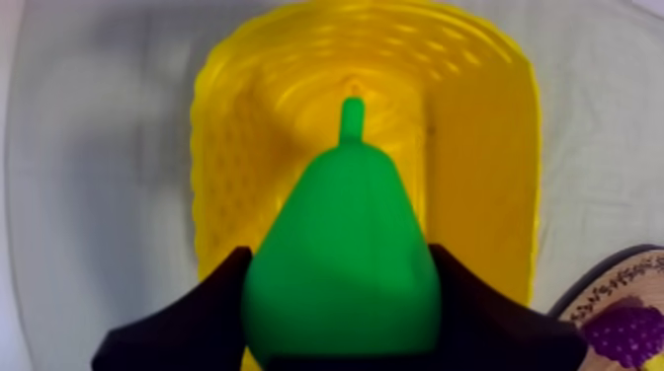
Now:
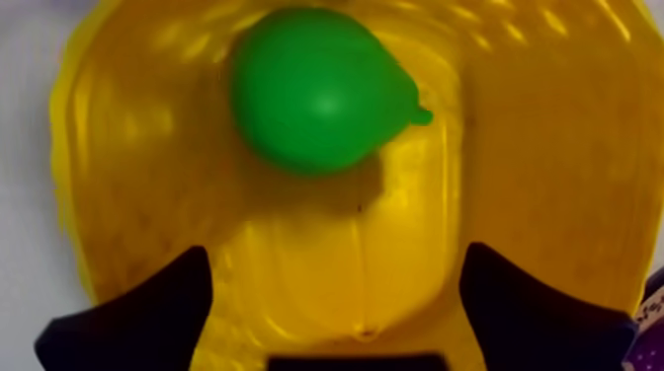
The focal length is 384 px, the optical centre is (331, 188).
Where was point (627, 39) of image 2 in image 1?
[508, 60]
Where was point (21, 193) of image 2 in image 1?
[103, 169]
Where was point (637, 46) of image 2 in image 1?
[514, 63]
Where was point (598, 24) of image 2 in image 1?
[492, 53]
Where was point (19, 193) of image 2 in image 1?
[101, 169]
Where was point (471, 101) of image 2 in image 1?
[431, 115]
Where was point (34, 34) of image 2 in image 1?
[128, 54]
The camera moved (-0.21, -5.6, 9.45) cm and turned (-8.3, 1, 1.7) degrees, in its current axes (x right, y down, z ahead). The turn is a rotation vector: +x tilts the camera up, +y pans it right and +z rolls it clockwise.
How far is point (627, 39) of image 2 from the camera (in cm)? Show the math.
In image 1: (508, 60)
Lens distortion: too large to triangulate
Depth by eye ≈ 9.3 cm
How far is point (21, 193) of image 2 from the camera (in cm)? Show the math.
In image 1: (103, 169)
Lens distortion: too large to triangulate
Depth by eye ≈ 19.2 cm
